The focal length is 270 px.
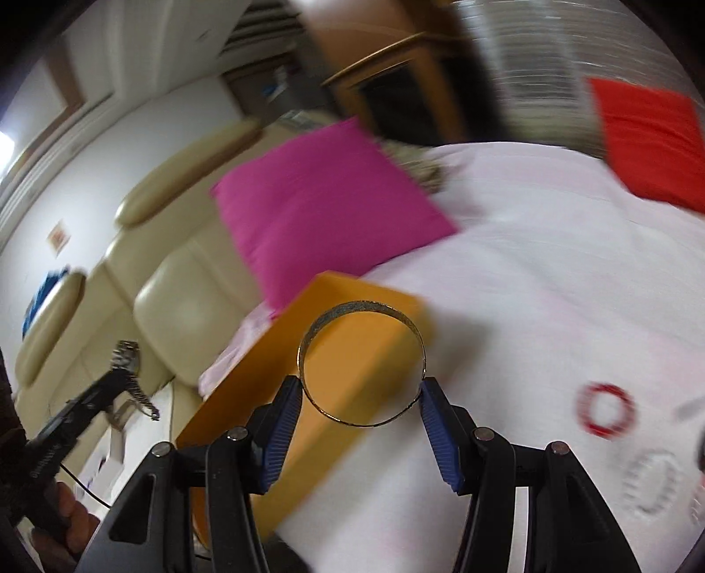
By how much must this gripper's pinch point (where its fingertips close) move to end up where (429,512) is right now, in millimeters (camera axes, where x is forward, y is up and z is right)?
(45, -131, 59)

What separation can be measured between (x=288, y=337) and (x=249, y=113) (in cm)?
432.8

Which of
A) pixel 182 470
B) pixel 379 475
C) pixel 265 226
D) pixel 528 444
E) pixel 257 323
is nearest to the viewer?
pixel 182 470

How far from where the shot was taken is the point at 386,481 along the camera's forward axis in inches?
8.35

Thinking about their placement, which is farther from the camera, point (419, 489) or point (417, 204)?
point (417, 204)

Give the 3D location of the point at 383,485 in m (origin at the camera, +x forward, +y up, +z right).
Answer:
(0.211, -0.161, 0.024)

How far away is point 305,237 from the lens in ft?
1.397

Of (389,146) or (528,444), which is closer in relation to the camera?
(528,444)

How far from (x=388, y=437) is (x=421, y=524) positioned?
95 mm

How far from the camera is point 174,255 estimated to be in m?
0.519

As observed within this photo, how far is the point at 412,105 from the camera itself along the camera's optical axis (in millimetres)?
690

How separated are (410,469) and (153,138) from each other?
4.323 m

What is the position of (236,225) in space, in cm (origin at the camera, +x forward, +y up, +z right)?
(45.7, 16.1, -22.7)

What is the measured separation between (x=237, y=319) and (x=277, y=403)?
0.478 m

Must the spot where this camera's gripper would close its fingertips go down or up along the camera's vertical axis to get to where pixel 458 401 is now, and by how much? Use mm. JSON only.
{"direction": "down", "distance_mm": 50}

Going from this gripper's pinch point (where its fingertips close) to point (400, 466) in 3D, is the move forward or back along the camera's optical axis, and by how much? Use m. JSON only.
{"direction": "forward", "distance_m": 0.088}

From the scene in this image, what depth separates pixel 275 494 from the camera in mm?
209

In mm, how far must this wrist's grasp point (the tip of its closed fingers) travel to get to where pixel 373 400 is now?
134

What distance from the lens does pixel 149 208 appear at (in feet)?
1.691

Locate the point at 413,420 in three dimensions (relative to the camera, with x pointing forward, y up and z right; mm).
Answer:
(245, -107, 55)

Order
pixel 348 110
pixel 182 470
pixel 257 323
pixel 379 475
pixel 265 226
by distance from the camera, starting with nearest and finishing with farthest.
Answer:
pixel 182 470
pixel 379 475
pixel 265 226
pixel 257 323
pixel 348 110

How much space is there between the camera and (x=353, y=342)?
0.355m

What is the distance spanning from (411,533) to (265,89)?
16.060ft

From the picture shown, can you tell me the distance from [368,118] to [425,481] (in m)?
1.060

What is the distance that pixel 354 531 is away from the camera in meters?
0.190

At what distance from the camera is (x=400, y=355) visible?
10.19 inches

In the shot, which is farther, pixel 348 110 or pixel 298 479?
pixel 348 110
